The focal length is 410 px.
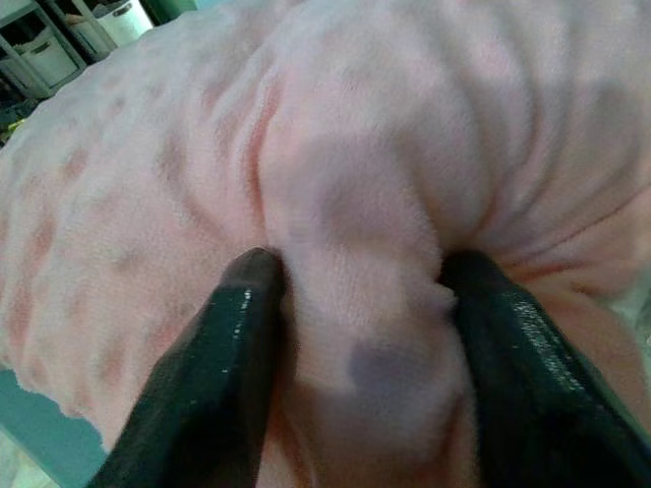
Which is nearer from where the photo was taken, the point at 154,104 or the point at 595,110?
the point at 595,110

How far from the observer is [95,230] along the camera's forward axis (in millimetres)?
122

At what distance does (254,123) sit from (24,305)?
3.78 inches

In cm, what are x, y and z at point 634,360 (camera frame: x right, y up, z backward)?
(6.6, -2.6, -9.0)

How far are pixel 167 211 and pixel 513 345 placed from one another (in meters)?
0.09

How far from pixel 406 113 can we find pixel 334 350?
5.2 centimetres

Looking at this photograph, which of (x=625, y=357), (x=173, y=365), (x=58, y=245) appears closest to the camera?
(x=173, y=365)

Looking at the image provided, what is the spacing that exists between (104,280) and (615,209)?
135mm

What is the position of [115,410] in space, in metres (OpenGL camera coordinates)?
(-0.052, -0.042, -0.103)

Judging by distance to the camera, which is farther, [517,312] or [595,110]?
[595,110]

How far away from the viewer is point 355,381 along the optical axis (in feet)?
0.24

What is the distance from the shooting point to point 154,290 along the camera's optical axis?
106 millimetres

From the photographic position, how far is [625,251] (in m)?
0.10

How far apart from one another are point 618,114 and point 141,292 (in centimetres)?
12.6

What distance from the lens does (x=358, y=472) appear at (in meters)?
0.07

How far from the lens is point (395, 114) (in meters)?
0.09

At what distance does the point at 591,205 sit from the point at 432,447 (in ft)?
0.24

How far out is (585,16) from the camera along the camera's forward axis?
0.10 meters

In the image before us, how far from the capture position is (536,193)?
0.10 metres

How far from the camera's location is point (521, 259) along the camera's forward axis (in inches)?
4.05

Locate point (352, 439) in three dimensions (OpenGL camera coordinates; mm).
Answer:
(5, -35, -73)

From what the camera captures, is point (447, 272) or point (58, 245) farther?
point (58, 245)

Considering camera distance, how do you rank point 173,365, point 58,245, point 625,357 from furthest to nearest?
1. point 58,245
2. point 625,357
3. point 173,365
